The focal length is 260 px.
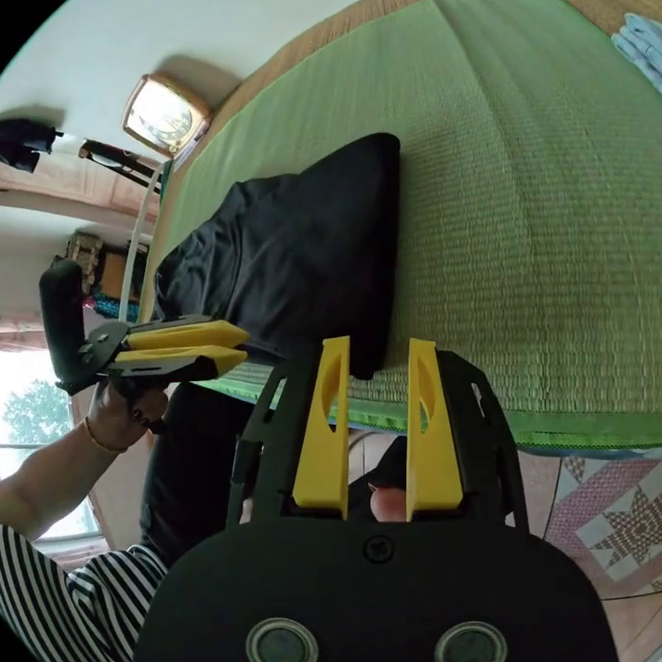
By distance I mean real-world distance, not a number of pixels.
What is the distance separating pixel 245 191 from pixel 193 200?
486 mm

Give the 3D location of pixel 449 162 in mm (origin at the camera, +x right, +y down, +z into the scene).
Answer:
(112, -176, 214)

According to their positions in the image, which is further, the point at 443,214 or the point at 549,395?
the point at 443,214

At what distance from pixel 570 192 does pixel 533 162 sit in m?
0.05

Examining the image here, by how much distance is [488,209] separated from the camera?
0.614 feet

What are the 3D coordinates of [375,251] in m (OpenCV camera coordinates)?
(0.041, -0.078, 0.244)

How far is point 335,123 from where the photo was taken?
0.34 metres

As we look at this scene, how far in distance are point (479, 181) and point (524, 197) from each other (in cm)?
4.7

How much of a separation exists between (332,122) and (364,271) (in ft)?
0.99

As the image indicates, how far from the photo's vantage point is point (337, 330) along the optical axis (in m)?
0.25

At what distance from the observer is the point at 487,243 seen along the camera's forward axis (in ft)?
0.61

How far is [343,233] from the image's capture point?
25.7cm

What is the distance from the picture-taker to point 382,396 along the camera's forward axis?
244mm

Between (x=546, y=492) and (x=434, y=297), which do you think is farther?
(x=546, y=492)

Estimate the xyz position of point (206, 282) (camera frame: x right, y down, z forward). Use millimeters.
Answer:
(-234, -92, 460)

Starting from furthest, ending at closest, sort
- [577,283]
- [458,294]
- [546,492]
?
[546,492]
[458,294]
[577,283]

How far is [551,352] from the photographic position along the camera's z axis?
146mm

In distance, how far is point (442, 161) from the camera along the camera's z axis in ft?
0.72

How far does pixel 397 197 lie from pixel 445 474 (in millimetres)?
264

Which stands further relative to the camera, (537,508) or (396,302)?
(537,508)

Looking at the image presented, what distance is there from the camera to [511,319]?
170mm

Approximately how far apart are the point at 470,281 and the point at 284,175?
1.118 feet

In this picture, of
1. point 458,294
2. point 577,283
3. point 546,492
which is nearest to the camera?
point 577,283
